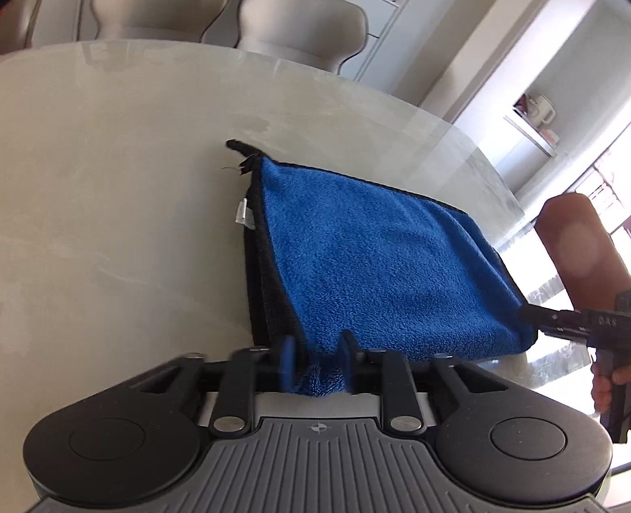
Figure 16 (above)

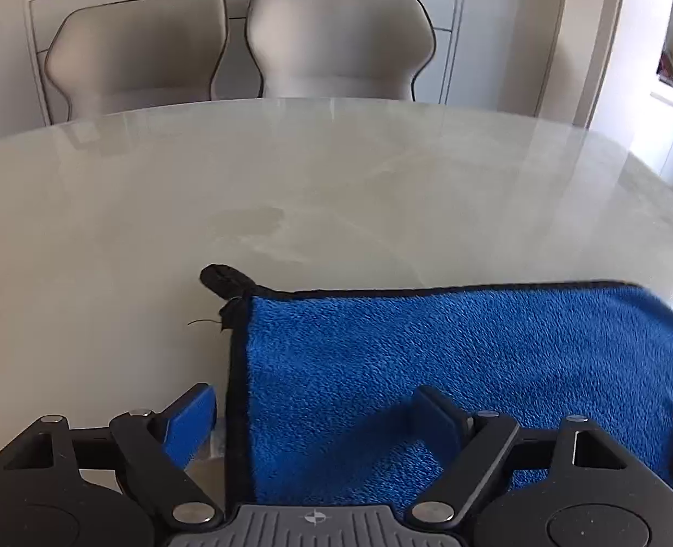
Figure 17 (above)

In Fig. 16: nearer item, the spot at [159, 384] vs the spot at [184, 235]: spot at [159, 384]
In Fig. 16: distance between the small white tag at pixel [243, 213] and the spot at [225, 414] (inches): 6.0
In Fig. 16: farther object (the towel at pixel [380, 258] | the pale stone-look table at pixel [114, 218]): towel
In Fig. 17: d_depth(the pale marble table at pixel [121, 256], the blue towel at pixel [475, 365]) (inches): 2.1
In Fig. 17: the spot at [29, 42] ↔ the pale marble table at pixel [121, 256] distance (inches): 43.2
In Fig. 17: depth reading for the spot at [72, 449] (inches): 2.6
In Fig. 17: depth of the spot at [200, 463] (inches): 5.5
